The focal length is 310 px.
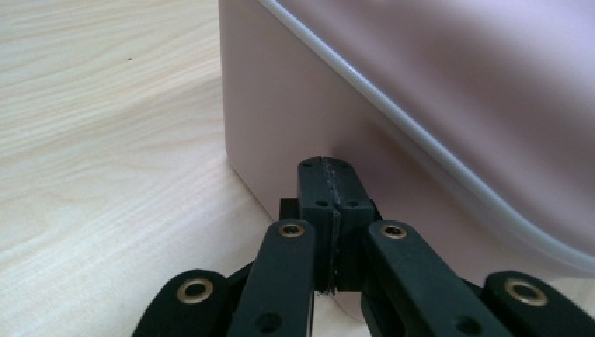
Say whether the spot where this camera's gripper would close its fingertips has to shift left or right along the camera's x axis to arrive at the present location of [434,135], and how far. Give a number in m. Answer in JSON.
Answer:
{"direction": "right", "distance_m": 0.023}

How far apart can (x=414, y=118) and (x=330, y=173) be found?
3.2 cm

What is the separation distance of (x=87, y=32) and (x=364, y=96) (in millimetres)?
278

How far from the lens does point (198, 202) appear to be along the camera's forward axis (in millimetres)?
190

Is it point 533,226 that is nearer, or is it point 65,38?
point 533,226

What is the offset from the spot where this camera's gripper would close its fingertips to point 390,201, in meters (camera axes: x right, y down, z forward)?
(0.019, 0.003, -0.020)

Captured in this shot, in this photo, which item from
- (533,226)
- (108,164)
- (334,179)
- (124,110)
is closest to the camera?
(533,226)

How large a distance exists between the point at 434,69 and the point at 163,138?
188 millimetres

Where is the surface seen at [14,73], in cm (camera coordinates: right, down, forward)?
(-20.5, -6.9, 22.0)

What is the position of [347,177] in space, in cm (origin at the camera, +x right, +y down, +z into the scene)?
(1.5, 0.3, 9.4)

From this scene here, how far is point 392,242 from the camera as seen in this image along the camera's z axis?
0.07m

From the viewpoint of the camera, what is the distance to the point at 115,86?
22.9cm

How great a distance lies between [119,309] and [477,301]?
16.3 cm

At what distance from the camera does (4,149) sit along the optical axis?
18.7 cm

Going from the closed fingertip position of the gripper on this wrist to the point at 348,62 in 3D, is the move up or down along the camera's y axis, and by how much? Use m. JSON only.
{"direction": "up", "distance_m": 0.037}

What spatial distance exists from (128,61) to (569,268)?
0.945 ft

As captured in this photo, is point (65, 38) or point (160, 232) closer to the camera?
point (160, 232)

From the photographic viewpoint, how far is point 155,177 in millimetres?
194

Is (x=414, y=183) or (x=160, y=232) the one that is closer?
(x=414, y=183)

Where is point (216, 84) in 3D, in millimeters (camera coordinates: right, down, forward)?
(-66, -68, 249)

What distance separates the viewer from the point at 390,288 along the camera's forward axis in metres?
0.06

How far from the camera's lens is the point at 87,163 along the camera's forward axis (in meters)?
0.19

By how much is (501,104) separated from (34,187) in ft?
0.75

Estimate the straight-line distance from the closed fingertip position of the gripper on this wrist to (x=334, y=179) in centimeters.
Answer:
2.0

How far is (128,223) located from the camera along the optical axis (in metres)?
0.17

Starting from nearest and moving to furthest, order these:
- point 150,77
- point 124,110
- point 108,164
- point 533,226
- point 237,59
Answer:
point 533,226 → point 237,59 → point 108,164 → point 124,110 → point 150,77

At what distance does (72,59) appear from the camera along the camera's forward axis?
0.777 feet
